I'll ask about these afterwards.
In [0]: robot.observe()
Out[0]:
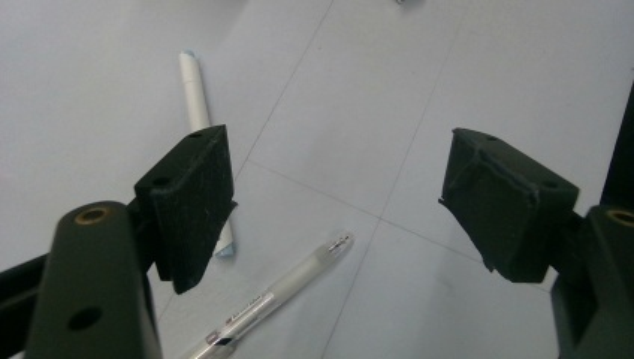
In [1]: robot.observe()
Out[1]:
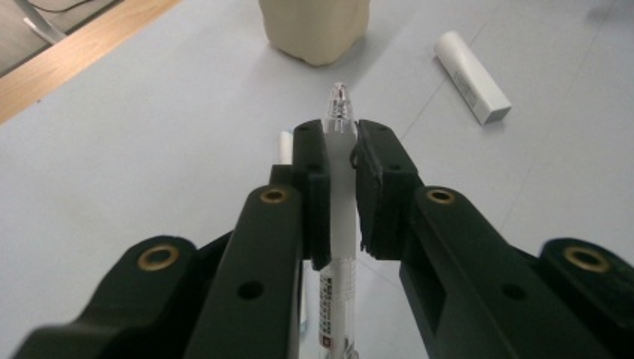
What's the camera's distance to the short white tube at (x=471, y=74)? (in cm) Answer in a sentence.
From where the picture was taken, the short white tube at (x=471, y=74) is about 26.1 centimetres away.
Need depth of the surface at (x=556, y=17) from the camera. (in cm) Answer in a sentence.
The image puts the surface at (x=556, y=17) at a depth of 32.1 centimetres.
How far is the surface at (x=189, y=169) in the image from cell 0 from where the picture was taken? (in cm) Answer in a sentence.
The depth at the surface at (x=189, y=169) in the image from cell 0 is 8.1 centimetres.
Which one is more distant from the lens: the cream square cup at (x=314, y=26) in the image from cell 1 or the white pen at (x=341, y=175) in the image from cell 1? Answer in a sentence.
Of the cream square cup at (x=314, y=26) in the image from cell 1 and the white pen at (x=341, y=175) in the image from cell 1, the more distant from the viewpoint is the cream square cup.
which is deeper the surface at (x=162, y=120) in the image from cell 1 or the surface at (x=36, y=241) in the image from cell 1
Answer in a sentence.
Checking the surface at (x=162, y=120) in the image from cell 1 against the surface at (x=36, y=241) in the image from cell 1, the farther from the camera turns out to be the surface at (x=162, y=120) in the image from cell 1.
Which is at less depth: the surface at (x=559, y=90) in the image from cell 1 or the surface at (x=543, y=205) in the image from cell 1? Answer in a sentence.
Of the two, the surface at (x=559, y=90) in the image from cell 1 and the surface at (x=543, y=205) in the image from cell 1, the one nearest the camera is the surface at (x=543, y=205) in the image from cell 1.
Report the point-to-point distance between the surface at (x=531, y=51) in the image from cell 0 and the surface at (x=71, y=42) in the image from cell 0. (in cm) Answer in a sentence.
The direct distance between the surface at (x=531, y=51) in the image from cell 0 and the surface at (x=71, y=42) in the image from cell 0 works out to 33.9 centimetres.
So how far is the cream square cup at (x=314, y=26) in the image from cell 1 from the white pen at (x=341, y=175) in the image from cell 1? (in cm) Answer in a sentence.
The cream square cup at (x=314, y=26) in the image from cell 1 and the white pen at (x=341, y=175) in the image from cell 1 sit about 19.6 centimetres from each other.
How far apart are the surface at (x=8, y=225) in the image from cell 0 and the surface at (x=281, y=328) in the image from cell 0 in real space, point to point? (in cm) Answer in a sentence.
The surface at (x=281, y=328) in the image from cell 0 lies at a distance from the surface at (x=8, y=225) in the image from cell 0 of about 19.6 centimetres.
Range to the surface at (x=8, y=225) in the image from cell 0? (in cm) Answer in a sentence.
The range from the camera to the surface at (x=8, y=225) in the image from cell 0 is 21.5 centimetres.
